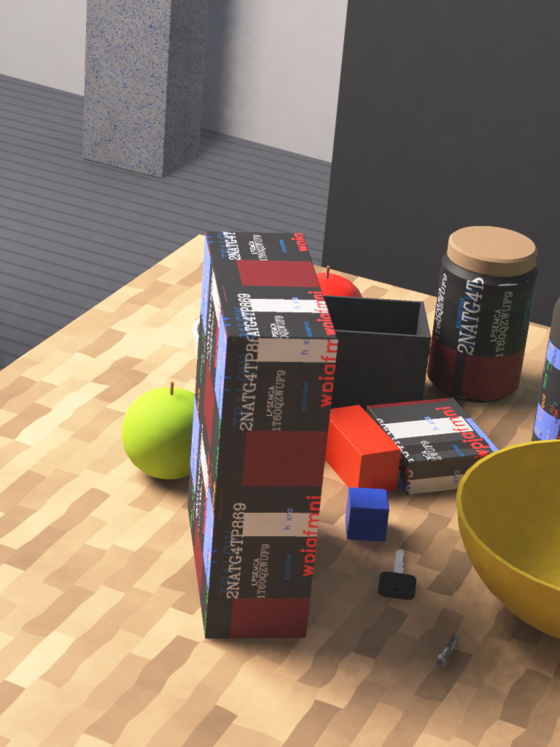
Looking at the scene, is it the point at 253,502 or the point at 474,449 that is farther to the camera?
the point at 474,449

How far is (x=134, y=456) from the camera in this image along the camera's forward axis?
1184mm

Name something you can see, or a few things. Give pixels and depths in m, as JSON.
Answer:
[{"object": "key", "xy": [397, 581], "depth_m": 1.108}]

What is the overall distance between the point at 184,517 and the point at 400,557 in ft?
0.503

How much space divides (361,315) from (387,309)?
2.2 cm

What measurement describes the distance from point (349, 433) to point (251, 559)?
22.0 centimetres

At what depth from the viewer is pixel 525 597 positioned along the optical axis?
1017 mm

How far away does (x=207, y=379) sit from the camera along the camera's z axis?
1.051m

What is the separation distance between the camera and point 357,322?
135.0cm

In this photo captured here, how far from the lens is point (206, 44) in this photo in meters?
4.068

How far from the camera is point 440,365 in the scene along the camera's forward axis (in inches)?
53.03

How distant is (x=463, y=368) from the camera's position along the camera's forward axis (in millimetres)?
1333

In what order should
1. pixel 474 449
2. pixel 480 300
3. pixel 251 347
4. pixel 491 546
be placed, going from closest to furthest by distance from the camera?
pixel 251 347 → pixel 491 546 → pixel 474 449 → pixel 480 300

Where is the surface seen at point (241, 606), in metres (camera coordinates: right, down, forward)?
(-0.024, 0.144, 1.034)

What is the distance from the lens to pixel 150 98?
375.8cm

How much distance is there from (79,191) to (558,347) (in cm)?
265.0

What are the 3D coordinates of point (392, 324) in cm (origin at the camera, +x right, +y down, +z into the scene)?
(9.1, -3.9, 135.1)

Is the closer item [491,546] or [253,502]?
[253,502]
